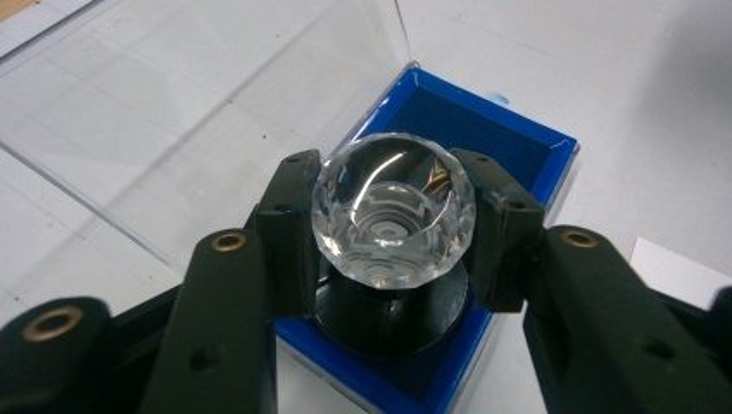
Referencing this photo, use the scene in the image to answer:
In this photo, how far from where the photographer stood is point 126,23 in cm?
21.9

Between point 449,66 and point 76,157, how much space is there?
0.628 feet

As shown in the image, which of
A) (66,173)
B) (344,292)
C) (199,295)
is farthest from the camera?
(66,173)

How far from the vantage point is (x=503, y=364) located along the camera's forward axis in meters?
0.13

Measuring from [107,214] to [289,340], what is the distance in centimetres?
10.3

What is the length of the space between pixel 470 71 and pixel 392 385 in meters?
0.16

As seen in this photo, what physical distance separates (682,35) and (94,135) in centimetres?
32.6

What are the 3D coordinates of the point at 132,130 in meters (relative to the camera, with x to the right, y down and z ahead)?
(-0.115, -0.038, 0.182)

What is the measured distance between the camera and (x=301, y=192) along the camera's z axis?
8.4cm

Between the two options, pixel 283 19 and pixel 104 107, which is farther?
pixel 283 19

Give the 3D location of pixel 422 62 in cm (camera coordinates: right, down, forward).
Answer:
(3.0, -7.9, 20.5)

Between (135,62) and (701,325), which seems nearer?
(701,325)

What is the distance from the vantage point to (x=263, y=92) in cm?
19.5

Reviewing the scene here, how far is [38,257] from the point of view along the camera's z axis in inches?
5.96

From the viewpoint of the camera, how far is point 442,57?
20.7 centimetres

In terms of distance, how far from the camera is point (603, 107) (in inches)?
7.52

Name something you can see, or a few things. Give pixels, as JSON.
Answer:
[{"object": "clear faceted knob", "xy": [392, 214]}]

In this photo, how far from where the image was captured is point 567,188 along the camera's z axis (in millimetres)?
168
